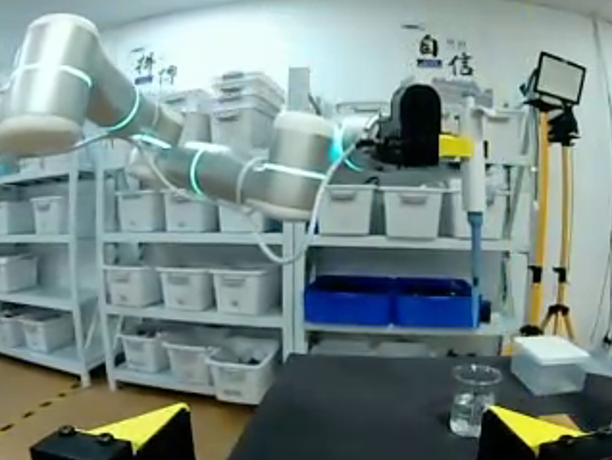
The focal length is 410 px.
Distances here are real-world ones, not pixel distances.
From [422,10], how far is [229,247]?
6.615 ft

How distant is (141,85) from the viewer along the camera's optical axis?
2.709 m

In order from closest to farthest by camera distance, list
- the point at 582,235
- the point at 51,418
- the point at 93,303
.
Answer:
1. the point at 51,418
2. the point at 582,235
3. the point at 93,303

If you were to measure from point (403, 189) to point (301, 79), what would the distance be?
2.486 ft

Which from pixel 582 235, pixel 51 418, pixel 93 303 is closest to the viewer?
pixel 51 418

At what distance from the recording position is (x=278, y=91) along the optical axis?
2.238 metres

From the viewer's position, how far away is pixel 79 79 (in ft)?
1.479

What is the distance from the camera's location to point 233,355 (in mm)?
2141

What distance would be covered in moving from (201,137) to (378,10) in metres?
1.445

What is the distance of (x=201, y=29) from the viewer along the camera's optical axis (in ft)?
8.669

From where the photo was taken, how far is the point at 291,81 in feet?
6.426

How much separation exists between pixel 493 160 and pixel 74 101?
182.5 centimetres

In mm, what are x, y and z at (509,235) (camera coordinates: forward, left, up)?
(2150, -1172, -15)

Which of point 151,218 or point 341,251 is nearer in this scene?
point 151,218

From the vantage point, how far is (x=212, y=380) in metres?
2.038

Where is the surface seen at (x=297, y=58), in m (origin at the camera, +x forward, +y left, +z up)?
(2.510, 0.072, 1.128)

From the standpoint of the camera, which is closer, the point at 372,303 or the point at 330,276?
the point at 372,303

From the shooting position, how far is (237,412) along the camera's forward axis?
1.989 meters

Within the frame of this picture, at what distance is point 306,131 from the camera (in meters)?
0.597

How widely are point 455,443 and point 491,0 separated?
284.0 centimetres

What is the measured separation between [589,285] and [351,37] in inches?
88.96

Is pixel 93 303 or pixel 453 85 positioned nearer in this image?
pixel 453 85

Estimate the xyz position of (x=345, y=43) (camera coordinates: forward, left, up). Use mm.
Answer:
(2454, -236, 1226)
